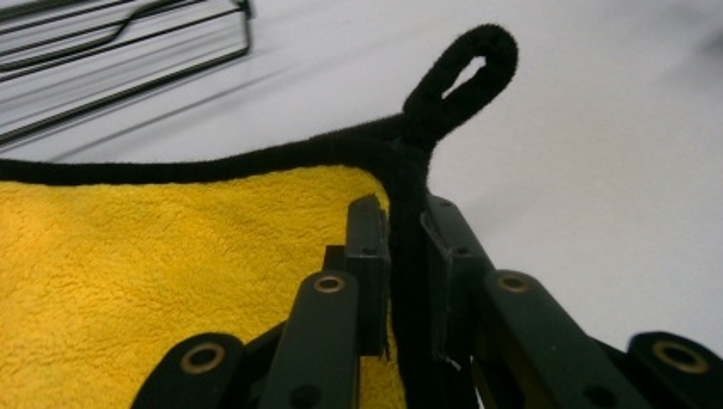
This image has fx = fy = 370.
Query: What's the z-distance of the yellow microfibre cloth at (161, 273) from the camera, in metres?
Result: About 0.126 metres.
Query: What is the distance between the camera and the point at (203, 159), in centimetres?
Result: About 20.1 centimetres.
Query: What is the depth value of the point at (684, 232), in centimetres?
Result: About 20.8 centimetres.
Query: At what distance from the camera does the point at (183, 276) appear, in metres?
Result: About 0.125 metres.
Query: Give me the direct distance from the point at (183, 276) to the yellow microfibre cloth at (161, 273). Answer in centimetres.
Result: About 0.8 centimetres.
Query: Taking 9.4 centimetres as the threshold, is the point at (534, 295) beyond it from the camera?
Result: No.
